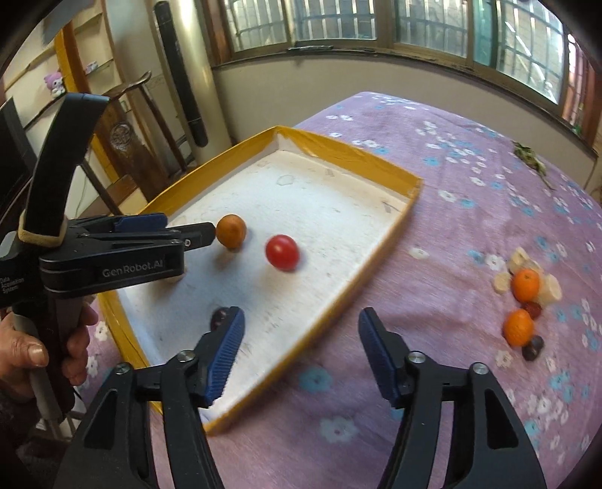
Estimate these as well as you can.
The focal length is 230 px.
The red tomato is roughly 29 mm across.
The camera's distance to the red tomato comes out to 198 mm.
